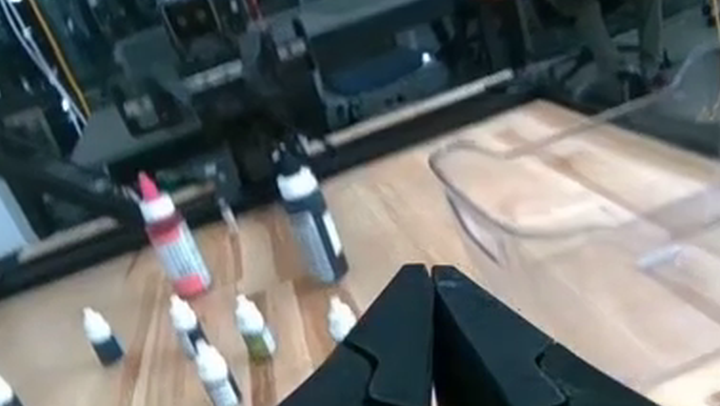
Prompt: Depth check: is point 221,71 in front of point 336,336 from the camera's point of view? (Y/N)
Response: N.

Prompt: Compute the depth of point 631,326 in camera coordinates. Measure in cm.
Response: 34.5

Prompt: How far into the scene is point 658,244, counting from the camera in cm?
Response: 40.5

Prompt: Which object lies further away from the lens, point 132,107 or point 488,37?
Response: point 488,37

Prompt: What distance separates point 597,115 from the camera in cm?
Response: 63.6

